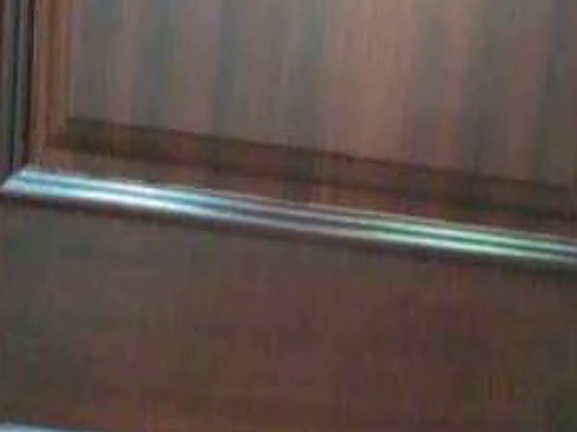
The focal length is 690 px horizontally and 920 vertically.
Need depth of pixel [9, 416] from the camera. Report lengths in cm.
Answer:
48.1 centimetres, roughly.
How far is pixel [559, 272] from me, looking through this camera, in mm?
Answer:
It's about 463 millimetres away.
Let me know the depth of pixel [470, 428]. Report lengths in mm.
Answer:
Estimated at 467 millimetres.
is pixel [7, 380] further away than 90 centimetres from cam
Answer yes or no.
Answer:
no
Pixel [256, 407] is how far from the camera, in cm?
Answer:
About 47.3 centimetres from the camera.
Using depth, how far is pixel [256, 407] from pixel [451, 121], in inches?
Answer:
Around 7.7 inches.
